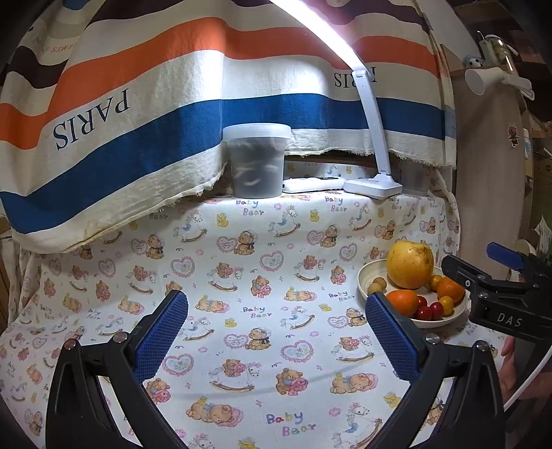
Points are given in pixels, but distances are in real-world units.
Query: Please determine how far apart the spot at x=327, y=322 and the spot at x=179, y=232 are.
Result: ~229 mm
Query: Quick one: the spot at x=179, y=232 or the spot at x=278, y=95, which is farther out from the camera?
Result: the spot at x=278, y=95
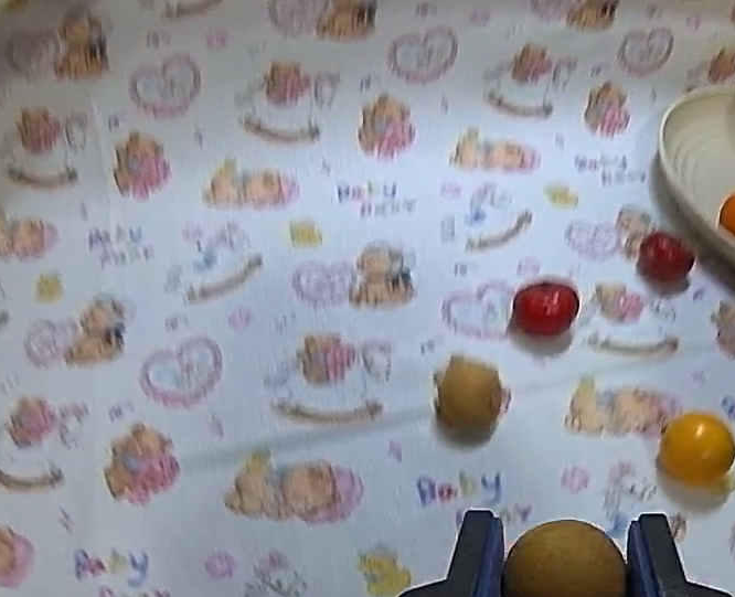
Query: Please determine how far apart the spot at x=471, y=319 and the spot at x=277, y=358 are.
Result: ~83 mm
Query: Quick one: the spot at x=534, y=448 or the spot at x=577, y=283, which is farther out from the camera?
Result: the spot at x=577, y=283
